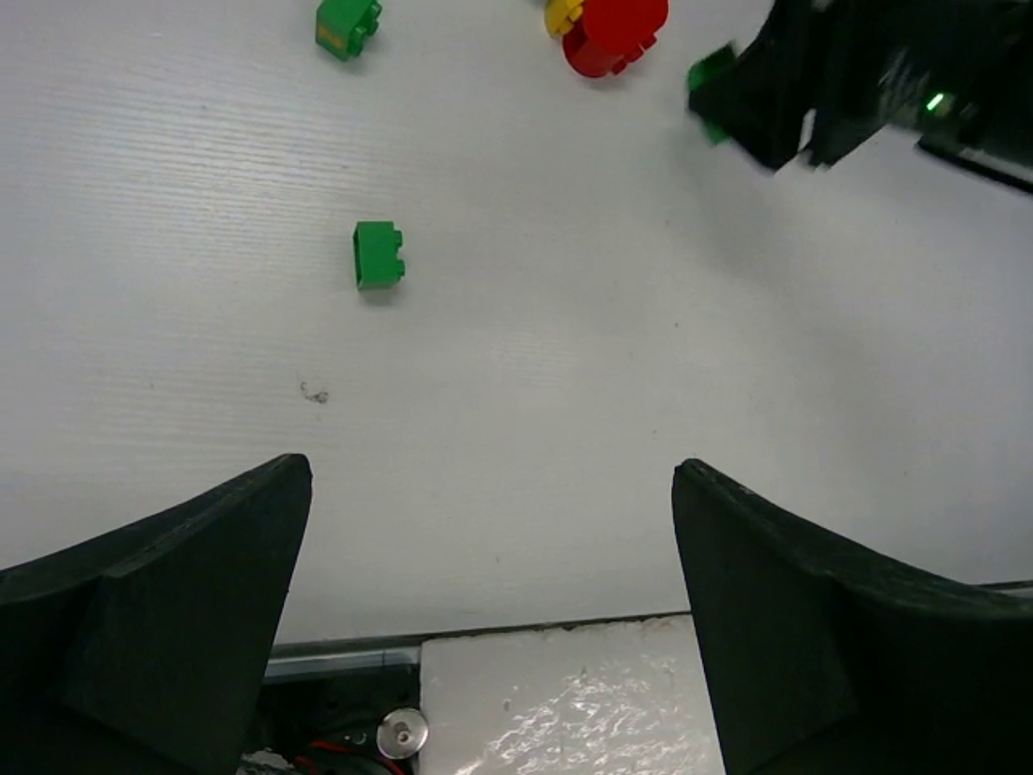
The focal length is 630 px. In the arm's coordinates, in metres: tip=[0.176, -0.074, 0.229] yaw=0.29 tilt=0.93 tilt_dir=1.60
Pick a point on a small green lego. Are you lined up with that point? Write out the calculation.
Small green lego: at (378, 241)
Spot straight below the gripper: (373, 427)
Offset right in the image ~ -0.002 m
Offset up in the image ~ 0.098 m
Image right, in the arm's axes = (cos(yaw), sin(yaw)) = (cos(0.29), sin(0.29)) = (0.958, 0.286)
Image up, in the arm's axes = (-sin(yaw), cos(yaw)) = (-0.286, 0.958)
Move = offset right * image right + offset up * image up = -0.002 * (0.958, 0.286) + 0.098 * (-0.286, 0.958) = (-0.030, 0.093) m
New position = tip + move = (0.176, -0.074) + (-0.030, 0.093) = (0.146, 0.019) m
Distance to move = sqrt((-0.030)**2 + 0.093**2) = 0.098 m
Lined up (within 0.02 m)? 0.098 >= 0.02, so no
